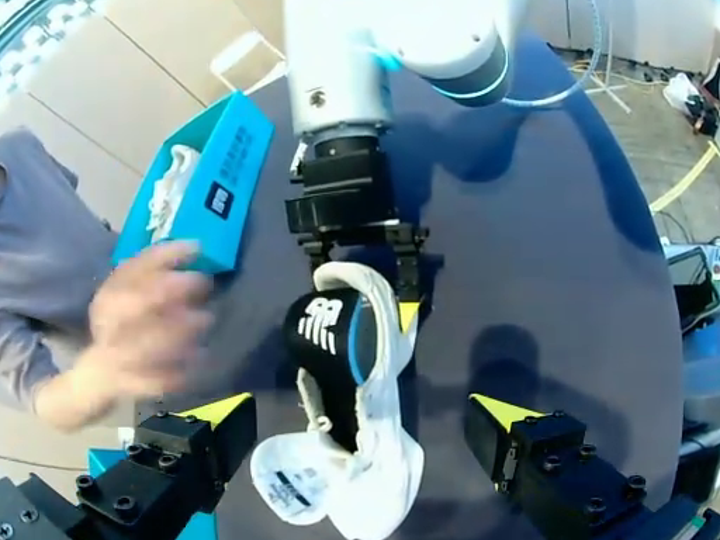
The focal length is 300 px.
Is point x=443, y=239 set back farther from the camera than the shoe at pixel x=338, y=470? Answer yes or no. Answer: Yes
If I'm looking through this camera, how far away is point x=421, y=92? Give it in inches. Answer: About 18.7 in
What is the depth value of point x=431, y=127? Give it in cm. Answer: About 42.9 cm
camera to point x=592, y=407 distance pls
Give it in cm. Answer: About 20.8 cm
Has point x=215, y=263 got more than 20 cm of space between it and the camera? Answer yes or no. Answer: Yes
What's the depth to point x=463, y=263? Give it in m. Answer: About 0.328 m
